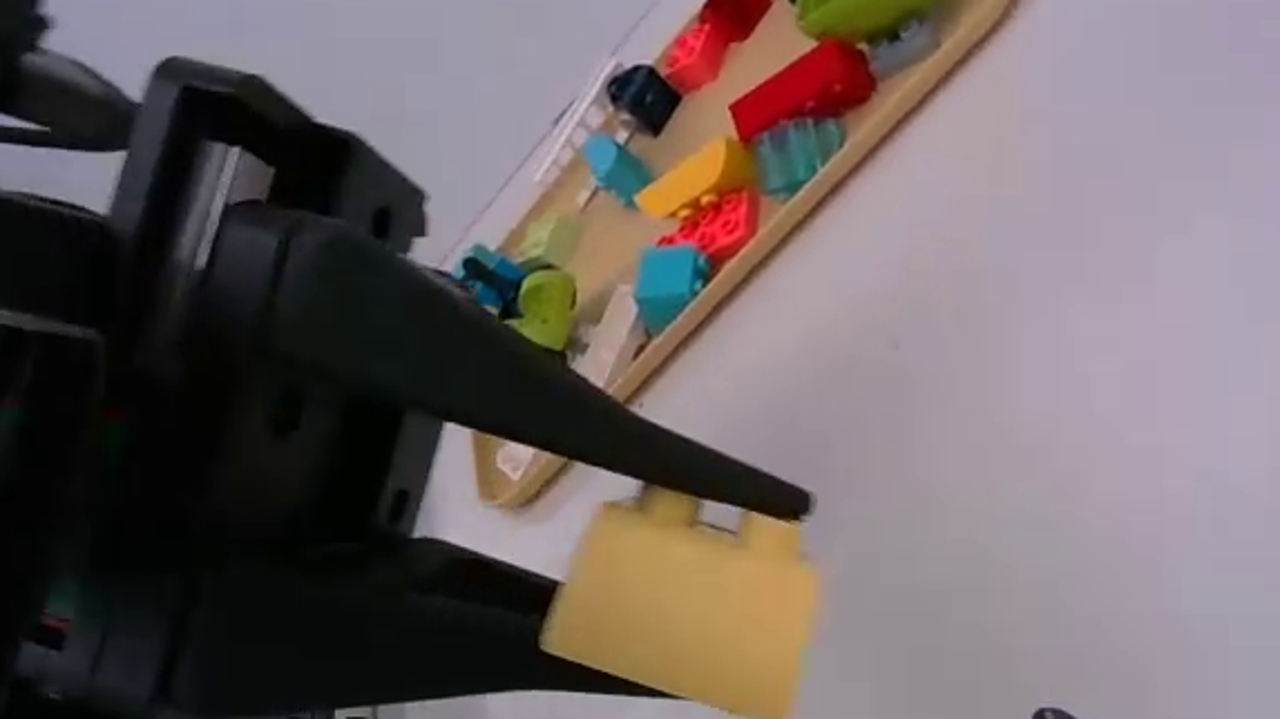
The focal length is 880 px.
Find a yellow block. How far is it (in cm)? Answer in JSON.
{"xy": [684, 608], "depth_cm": 11.4}
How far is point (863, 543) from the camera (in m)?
0.300
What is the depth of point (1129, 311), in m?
0.269
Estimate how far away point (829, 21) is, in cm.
39.7
